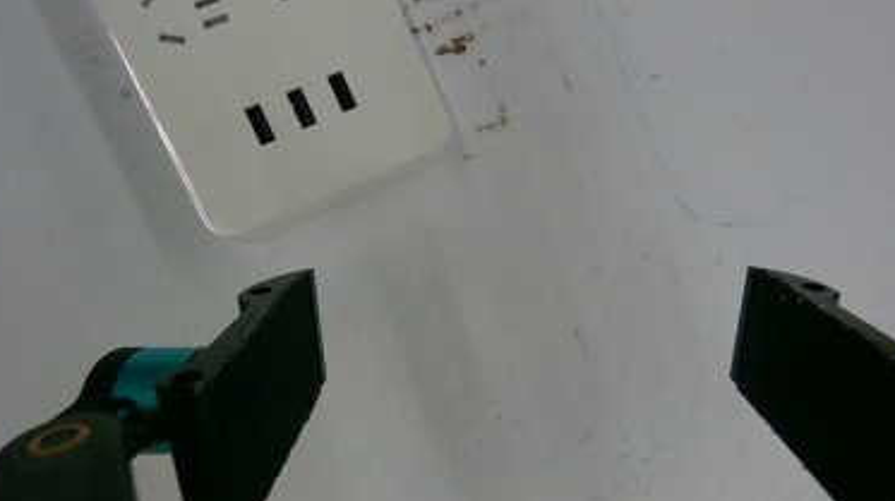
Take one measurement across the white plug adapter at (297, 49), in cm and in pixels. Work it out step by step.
True size: about 8.4 cm
Opposite edges: (152, 116), (396, 5)
Size in the image = sqrt((396 - 152)^2 + (116 - 5)^2) = 268 px
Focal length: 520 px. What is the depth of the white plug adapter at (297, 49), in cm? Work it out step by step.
Depth = focal length * true size / size in the image = 520 * 8.4 / 268 = 16.3 cm
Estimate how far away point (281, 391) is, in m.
0.086
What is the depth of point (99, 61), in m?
0.181
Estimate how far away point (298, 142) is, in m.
0.166
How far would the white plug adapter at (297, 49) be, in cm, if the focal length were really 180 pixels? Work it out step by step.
Depth = focal length * true size / size in the image = 180 * 8.4 / 268 = 5.6 cm
